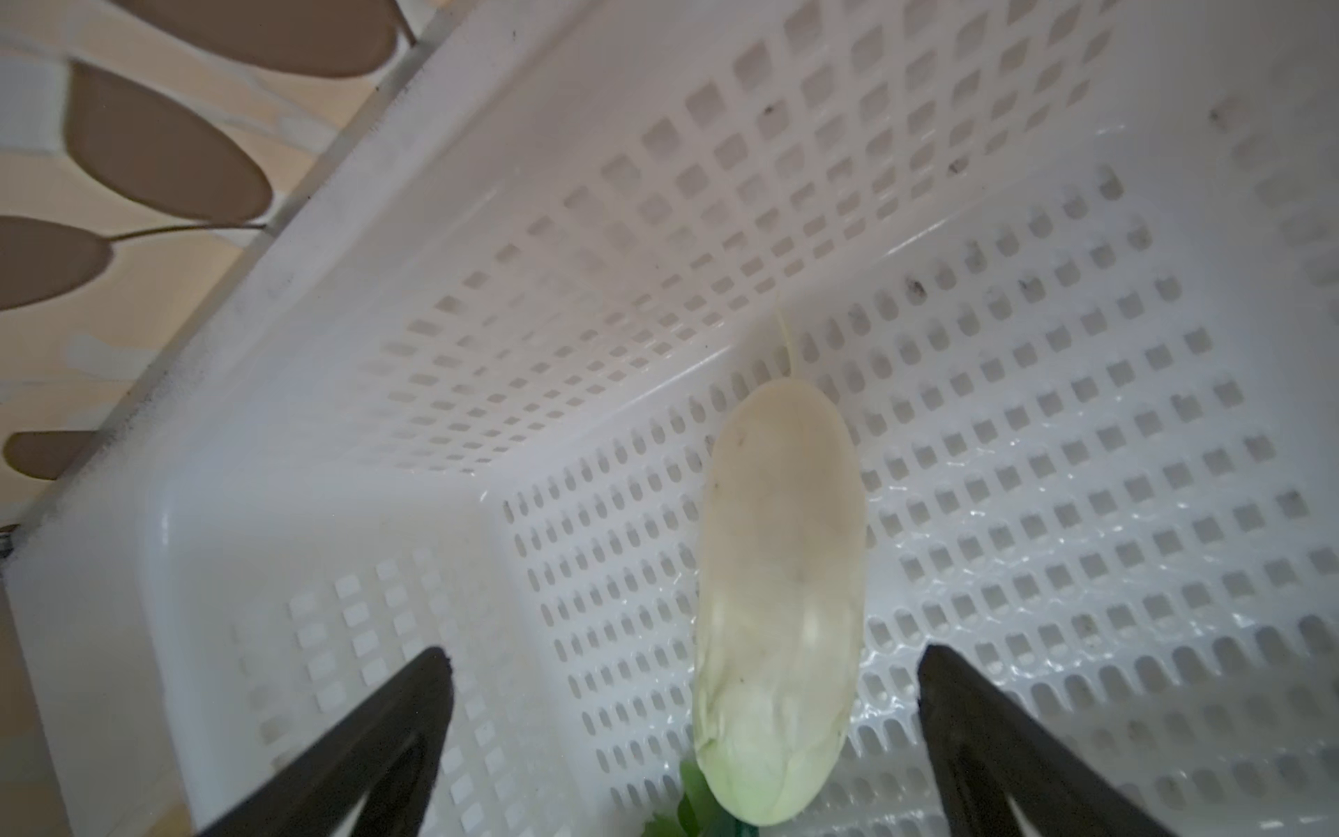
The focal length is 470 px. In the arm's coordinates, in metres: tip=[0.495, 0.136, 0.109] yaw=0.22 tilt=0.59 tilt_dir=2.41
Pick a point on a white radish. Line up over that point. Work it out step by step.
White radish: pixel (783, 515)
Where the gripper would land: (738, 593)
Gap right in the image ≈ 0.013 m
Gap up in the image ≈ 0.021 m
Image right, in the arm's axes = (cos(yaw), sin(yaw)) = (cos(0.22), sin(0.22)) = (0.976, 0.218)
Image up, in the arm's axes = (-sin(yaw), cos(yaw)) = (-0.218, 0.976)
Move = gap right × image right + gap up × image up = 0.013 × (0.976, 0.218) + 0.021 × (-0.218, 0.976) = (0.008, 0.023) m
New position = tip + move = (0.495, 0.136) + (0.008, 0.023) = (0.503, 0.159) m
Distance to move = √(0.008² + 0.023²) = 0.024 m
Lined up already (within 0.02 m)? 0.024 ≥ 0.02, so no
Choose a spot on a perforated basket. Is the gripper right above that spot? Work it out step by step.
Perforated basket: pixel (1020, 196)
Where the gripper would land: (738, 593)
Gap right in the image ≈ 0.079 m
Gap up in the image ≈ 0.111 m
Image right, in the arm's axes = (cos(yaw), sin(yaw)) = (cos(0.22), sin(0.22)) = (0.976, 0.218)
Image up, in the arm's axes = (-sin(yaw), cos(yaw)) = (-0.218, 0.976)
Move = gap right × image right + gap up × image up = 0.079 × (0.976, 0.218) + 0.111 × (-0.218, 0.976) = (0.053, 0.126) m
New position = tip + move = (0.495, 0.136) + (0.053, 0.126) = (0.548, 0.262) m
Distance to move = √(0.053² + 0.126²) = 0.137 m
Lined up (within 0.02 m)? 0.137 ≥ 0.02, so no
